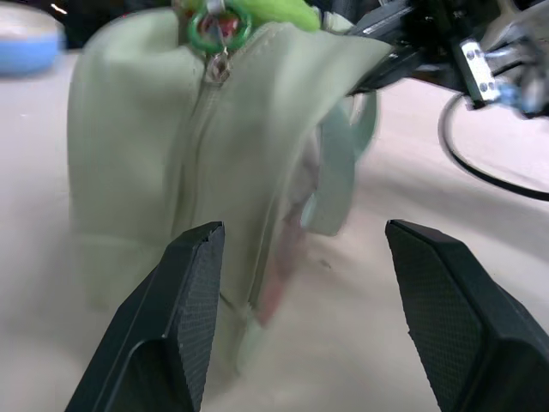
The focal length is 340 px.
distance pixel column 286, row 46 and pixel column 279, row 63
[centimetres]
0.9 centimetres
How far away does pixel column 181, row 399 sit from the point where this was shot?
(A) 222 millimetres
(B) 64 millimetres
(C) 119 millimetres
B
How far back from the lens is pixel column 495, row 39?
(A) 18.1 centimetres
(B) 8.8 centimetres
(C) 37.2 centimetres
A
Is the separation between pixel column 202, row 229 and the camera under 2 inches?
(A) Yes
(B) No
B
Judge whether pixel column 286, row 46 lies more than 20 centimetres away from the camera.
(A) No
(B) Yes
A
